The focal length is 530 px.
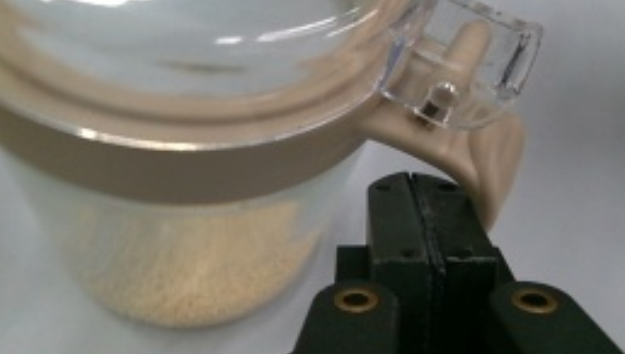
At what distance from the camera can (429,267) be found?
0.255ft

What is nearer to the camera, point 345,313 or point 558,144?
point 345,313

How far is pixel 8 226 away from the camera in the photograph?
0.503ft

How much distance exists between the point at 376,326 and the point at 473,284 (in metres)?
0.020

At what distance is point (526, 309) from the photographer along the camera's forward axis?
68 mm

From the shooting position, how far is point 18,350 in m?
0.137

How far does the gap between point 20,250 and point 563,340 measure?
143 millimetres

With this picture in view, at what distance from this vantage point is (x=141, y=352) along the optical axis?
0.142 meters

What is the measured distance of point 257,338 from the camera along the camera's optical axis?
0.149 metres

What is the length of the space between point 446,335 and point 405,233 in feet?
0.059

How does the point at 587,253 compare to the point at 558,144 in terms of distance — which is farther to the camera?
the point at 558,144

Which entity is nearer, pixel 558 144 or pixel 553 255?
pixel 553 255

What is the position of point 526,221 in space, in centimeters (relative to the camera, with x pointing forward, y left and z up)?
(18.7, -8.0, -1.7)

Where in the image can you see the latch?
(463,103)

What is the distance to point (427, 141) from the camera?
87 mm

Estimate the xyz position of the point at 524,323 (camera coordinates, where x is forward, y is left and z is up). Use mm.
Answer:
(65, -28, -19)

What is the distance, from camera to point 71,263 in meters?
0.143
